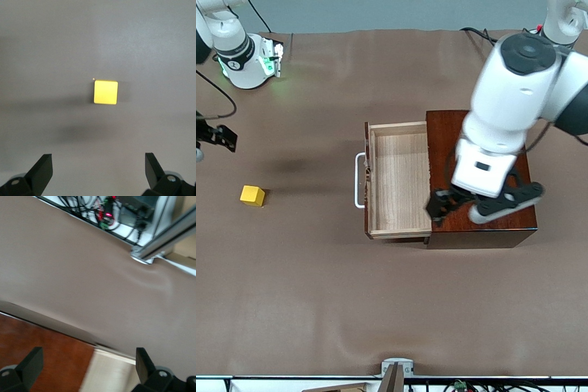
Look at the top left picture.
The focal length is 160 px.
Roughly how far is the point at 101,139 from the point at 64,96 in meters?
0.142

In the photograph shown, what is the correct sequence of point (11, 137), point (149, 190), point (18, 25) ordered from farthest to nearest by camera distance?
point (11, 137), point (18, 25), point (149, 190)

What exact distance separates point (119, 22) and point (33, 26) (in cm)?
19.6

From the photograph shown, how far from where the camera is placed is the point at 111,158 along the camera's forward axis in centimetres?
41.0

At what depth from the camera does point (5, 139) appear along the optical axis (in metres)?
0.423

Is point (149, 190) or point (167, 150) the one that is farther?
point (167, 150)

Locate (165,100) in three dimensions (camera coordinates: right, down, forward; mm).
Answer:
(164, 5, 373)

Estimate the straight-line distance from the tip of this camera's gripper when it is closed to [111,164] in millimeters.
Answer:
276

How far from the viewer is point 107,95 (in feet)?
1.067

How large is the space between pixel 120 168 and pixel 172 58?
30.7 cm

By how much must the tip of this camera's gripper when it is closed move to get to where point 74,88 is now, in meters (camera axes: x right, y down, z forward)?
(-0.058, -0.083, 0.222)

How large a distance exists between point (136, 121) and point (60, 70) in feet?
0.725

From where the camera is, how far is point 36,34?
371 millimetres

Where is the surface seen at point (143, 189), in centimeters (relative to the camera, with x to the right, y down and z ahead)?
(12.5, 25.0, 41.8)

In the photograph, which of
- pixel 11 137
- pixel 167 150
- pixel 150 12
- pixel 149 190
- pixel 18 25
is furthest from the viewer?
pixel 11 137

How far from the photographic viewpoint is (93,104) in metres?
0.389

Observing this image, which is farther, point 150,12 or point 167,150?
point 167,150

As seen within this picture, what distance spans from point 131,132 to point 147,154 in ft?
0.858

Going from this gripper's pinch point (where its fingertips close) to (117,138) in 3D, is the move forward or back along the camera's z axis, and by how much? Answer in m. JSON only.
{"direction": "forward", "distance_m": 0.235}

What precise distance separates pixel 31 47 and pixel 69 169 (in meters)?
0.320

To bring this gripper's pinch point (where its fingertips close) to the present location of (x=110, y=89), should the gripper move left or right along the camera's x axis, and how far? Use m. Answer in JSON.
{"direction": "right", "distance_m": 0.024}

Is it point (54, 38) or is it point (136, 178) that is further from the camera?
point (136, 178)

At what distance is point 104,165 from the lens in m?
0.415

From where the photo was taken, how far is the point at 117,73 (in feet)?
1.217

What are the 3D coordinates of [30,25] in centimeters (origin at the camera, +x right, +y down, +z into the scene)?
(-15.4, -16.5, 36.8)

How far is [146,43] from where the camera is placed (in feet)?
1.162

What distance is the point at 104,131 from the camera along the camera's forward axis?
398 mm
